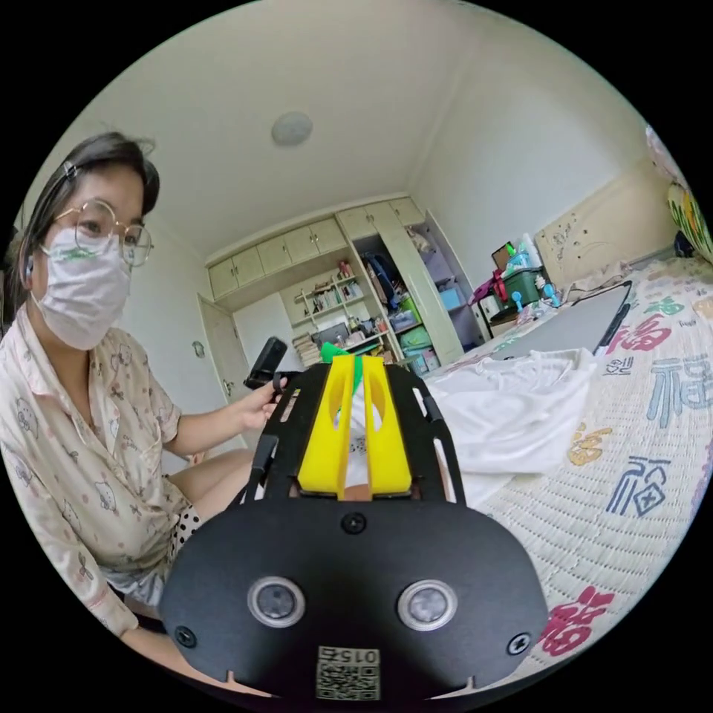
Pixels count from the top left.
Find the depth of point [423, 331]. Reply in plain English.
Estimated at 2.78 m.
camera distance: point [390, 304] less than point [285, 297]? Reply YES or NO.
YES
Say the depth of point [310, 223]. Reply in plain English.
About 2.84 m.
Please report the distance between the lens and point [329, 336]. Reply in plain English.
Point [329, 336] sits about 3.04 m away.
Does point [244, 209] fall at a range of less than 5 m from the camera? Reply YES or NO.
YES
I'd like the distance from the camera to point [268, 215]. Reply in plain English.
Somewhere near 2.49 m.
